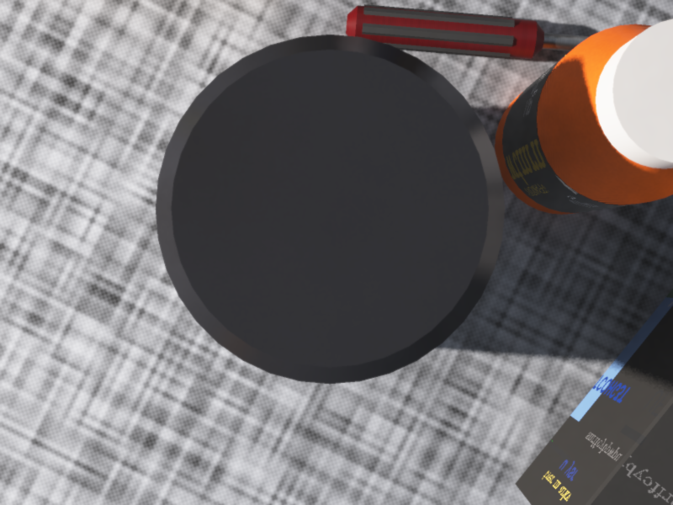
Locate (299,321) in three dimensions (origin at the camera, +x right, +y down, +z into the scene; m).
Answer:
(-0.008, 0.014, 0.206)

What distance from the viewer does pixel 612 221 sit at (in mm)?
316

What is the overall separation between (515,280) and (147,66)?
13.6cm

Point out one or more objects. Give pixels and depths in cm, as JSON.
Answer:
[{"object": "screwdriver", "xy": [455, 32], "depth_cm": 30.4}]

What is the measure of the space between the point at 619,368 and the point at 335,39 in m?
0.15

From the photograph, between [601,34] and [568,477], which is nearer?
[601,34]

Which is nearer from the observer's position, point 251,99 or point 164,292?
point 251,99

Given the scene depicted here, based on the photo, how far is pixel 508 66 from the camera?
0.32 metres

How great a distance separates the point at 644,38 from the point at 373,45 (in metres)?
0.06

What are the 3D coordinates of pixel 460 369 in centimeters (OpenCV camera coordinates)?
(4.0, 3.7, 31.6)

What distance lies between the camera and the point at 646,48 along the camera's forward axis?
20.4 centimetres

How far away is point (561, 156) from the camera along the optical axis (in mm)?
237

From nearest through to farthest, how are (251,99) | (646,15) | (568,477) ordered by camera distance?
(251,99)
(568,477)
(646,15)

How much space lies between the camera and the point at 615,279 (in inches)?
12.45

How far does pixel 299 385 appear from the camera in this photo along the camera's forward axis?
31.6 cm

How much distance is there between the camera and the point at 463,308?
0.21 metres

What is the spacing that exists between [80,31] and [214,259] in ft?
0.47

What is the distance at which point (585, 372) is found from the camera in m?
0.32
